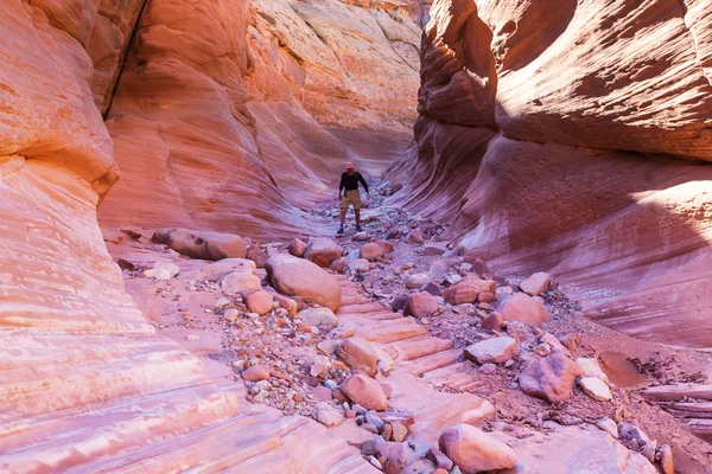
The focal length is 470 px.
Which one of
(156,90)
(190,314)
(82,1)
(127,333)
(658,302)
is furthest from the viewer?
(156,90)

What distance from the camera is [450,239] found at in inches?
345

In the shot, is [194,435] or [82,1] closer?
[194,435]

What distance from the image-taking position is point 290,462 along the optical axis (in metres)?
2.07

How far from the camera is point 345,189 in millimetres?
9820

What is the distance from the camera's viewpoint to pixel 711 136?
14.7ft

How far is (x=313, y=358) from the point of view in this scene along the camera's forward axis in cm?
352

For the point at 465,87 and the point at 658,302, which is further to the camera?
the point at 465,87

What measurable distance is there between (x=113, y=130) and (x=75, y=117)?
3.78 meters

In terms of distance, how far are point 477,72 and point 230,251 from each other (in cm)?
685

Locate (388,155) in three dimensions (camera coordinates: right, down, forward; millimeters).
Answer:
(1584, -3946, 22969)

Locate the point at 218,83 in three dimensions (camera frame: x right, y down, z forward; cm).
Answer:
(-296, -332, 1023)

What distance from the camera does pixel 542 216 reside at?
6562mm

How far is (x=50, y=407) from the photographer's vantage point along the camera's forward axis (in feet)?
5.50

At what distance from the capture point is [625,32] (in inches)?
204

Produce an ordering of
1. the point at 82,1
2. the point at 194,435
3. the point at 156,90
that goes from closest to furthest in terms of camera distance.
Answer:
the point at 194,435
the point at 82,1
the point at 156,90

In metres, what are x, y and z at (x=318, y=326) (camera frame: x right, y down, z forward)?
(-0.34, 0.80, 4.25)

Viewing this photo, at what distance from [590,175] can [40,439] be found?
20.1 ft

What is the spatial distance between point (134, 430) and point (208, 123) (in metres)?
8.21

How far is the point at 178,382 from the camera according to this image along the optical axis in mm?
2256

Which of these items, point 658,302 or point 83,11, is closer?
point 658,302

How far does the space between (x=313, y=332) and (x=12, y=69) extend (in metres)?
2.96

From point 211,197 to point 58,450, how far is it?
720 centimetres
